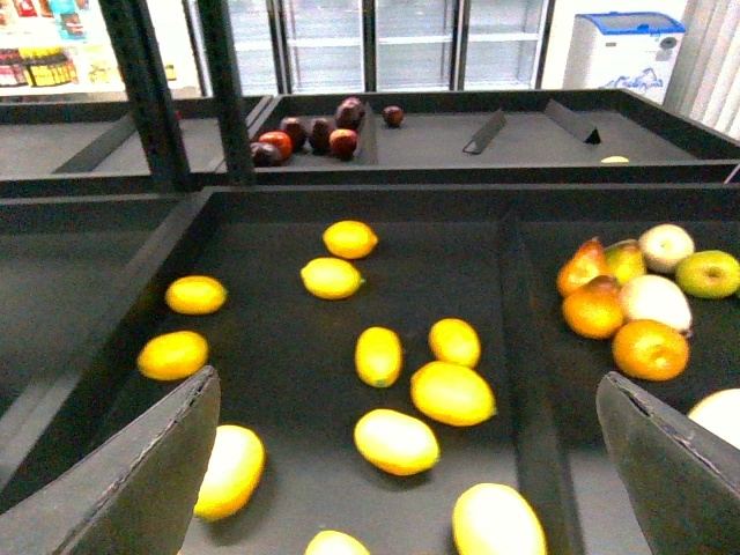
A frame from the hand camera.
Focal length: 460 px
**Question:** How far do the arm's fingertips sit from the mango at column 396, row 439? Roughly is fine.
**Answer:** ~386 millimetres

